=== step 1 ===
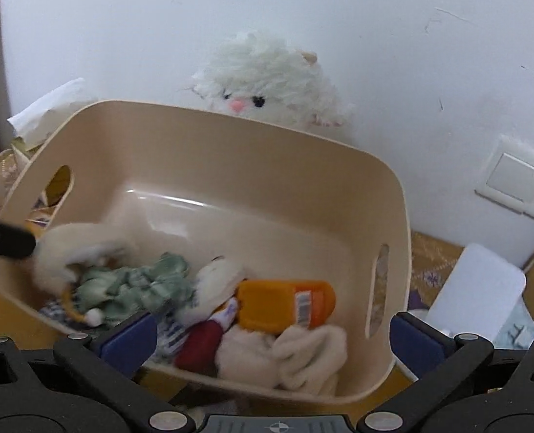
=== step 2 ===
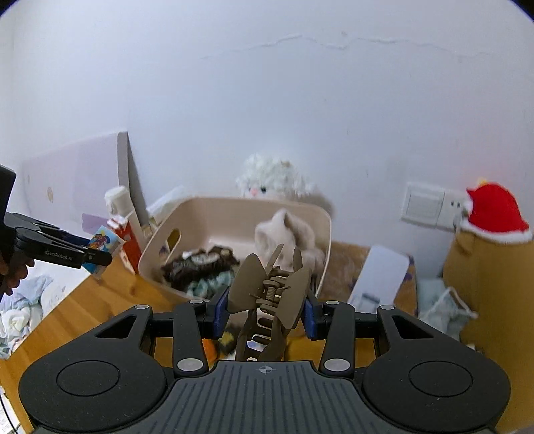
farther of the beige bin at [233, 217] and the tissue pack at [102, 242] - The beige bin.
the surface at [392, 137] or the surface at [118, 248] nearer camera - The surface at [118, 248].
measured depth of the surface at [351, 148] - 45.3 cm.
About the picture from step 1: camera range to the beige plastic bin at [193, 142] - 32.1 cm.
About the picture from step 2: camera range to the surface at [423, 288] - 43.5 cm.
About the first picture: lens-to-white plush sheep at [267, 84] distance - 30.5 cm.
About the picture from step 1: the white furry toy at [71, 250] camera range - 23.9 cm.
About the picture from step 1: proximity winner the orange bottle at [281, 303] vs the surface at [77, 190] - The orange bottle at [281, 303].
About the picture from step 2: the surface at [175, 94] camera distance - 52.1 cm.
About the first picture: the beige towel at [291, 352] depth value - 21.4 cm.
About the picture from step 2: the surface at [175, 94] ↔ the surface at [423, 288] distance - 72.8 cm.
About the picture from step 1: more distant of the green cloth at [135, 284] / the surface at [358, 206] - The surface at [358, 206].
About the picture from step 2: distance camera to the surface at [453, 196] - 40.1 cm.
